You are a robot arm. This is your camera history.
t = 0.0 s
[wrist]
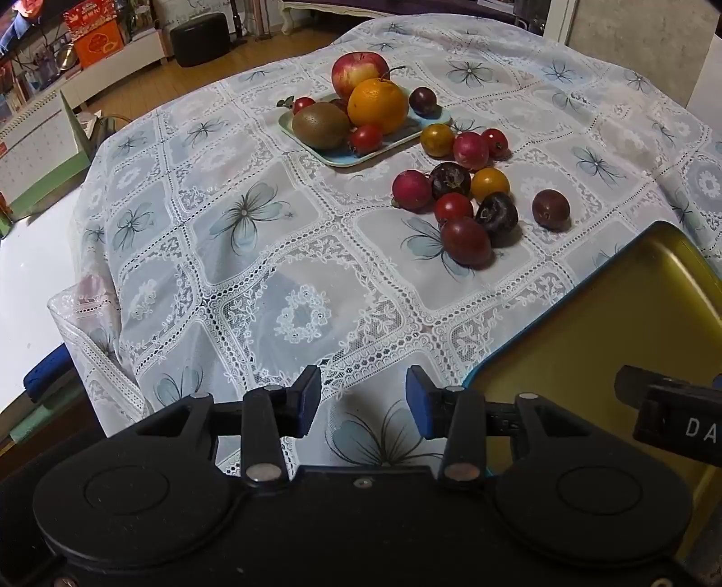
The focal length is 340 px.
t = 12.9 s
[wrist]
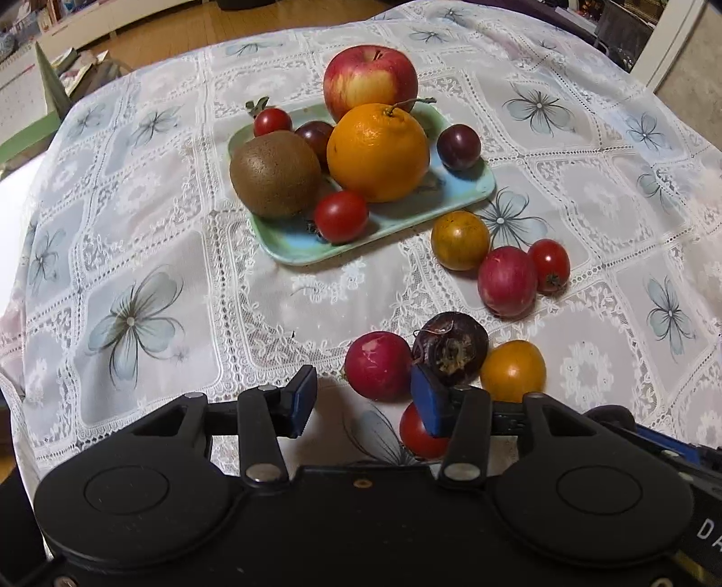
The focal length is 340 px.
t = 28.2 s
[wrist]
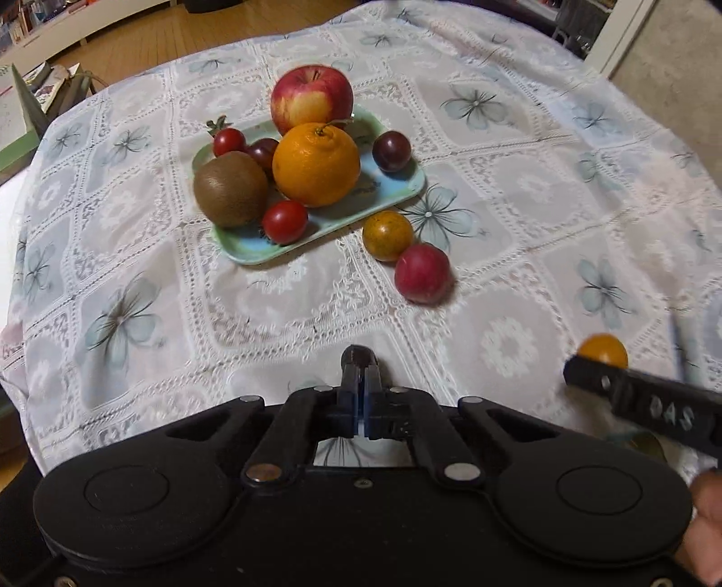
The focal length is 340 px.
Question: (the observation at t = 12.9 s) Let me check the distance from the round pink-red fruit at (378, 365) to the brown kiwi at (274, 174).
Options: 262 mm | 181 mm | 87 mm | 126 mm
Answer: 126 mm

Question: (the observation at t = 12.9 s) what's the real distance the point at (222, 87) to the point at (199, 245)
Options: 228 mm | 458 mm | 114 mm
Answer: 228 mm

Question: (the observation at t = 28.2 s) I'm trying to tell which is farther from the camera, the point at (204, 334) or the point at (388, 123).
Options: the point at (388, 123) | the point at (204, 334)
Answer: the point at (388, 123)

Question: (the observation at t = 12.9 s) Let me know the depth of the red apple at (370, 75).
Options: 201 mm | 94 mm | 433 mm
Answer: 201 mm

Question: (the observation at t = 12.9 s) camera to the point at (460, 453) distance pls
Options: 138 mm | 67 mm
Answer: 67 mm

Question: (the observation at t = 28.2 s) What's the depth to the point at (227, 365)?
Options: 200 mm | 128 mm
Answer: 200 mm

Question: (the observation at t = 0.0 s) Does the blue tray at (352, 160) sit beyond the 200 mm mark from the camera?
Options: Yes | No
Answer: Yes

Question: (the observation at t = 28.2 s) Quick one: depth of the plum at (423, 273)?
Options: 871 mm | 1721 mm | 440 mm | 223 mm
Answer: 223 mm

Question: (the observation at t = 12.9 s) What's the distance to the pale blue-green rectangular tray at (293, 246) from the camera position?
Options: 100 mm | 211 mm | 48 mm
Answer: 211 mm

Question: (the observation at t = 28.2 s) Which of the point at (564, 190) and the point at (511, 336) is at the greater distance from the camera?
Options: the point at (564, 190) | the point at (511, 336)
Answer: the point at (564, 190)

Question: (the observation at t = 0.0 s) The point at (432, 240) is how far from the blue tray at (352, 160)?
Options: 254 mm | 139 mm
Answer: 139 mm

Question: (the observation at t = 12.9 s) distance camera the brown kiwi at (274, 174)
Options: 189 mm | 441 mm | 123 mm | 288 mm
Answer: 189 mm

